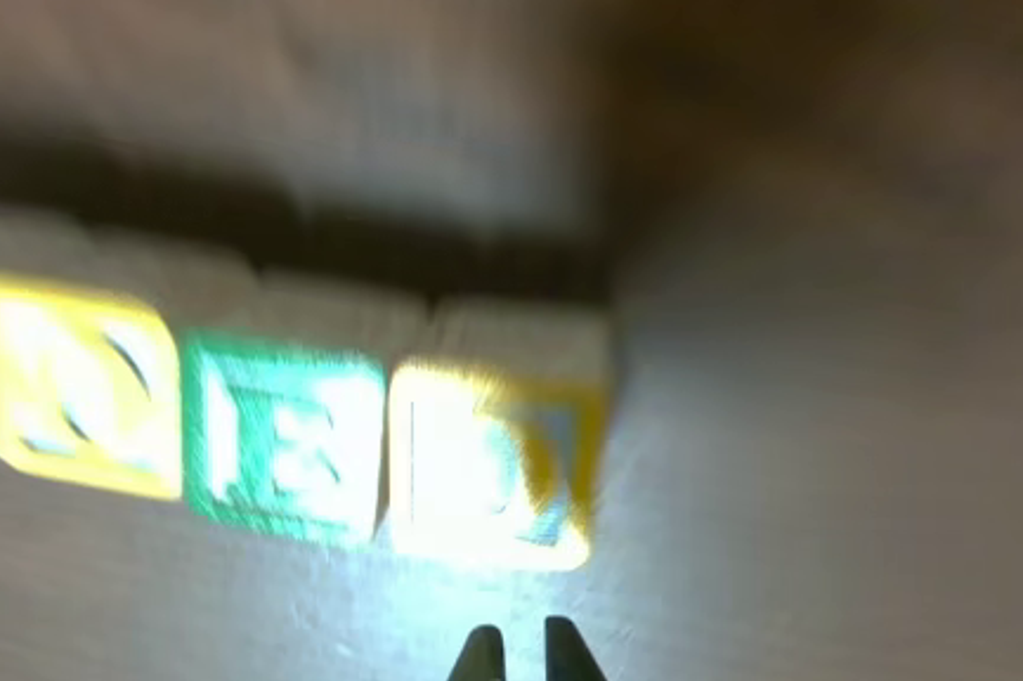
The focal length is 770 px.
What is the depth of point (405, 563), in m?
0.151
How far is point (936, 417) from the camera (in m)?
0.127
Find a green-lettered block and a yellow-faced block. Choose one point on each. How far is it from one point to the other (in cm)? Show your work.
Green-lettered block: pixel (282, 398), depth ≈ 10.6 cm
Yellow-faced block: pixel (76, 355), depth ≈ 10.7 cm
Offset in the image plane ≈ 3.0 cm
Depth offset = 10.7 - 10.6 = 0.1 cm
Straight-line distance = √(offset in the image plane² + depth offset²) = √(3.0² + 0.1²) = 3.0 cm
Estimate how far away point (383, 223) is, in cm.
12.5
